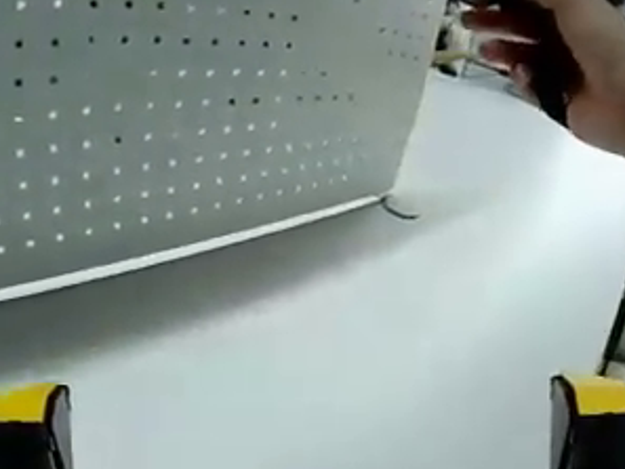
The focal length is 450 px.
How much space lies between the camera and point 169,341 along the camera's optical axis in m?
0.328

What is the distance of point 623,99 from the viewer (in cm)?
17.7

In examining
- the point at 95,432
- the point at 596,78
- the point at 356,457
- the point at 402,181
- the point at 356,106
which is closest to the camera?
the point at 596,78

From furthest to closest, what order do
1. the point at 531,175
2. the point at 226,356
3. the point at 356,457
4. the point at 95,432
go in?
the point at 531,175, the point at 226,356, the point at 356,457, the point at 95,432

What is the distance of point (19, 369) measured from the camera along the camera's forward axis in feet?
0.856

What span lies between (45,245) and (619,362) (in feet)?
4.254

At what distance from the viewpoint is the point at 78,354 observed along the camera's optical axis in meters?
0.292

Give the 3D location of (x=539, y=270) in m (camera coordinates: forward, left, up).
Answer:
(0.536, -0.300, -0.055)

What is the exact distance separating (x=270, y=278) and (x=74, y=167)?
20.7 cm

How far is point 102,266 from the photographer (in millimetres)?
363

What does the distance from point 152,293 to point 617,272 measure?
0.646 meters

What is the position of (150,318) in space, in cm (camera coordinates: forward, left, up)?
(34.4, 13.1, -7.1)

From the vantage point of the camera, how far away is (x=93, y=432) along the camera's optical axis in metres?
0.244

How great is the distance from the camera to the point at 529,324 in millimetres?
436

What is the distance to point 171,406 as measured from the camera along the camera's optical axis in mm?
279

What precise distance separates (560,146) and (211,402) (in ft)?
4.245

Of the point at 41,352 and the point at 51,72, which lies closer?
the point at 51,72

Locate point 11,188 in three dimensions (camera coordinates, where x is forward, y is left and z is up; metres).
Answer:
(0.268, 0.217, 0.027)

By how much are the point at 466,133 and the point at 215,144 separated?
838mm

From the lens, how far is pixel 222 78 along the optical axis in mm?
346

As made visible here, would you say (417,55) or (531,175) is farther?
(531,175)

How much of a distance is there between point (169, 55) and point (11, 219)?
6.88 inches
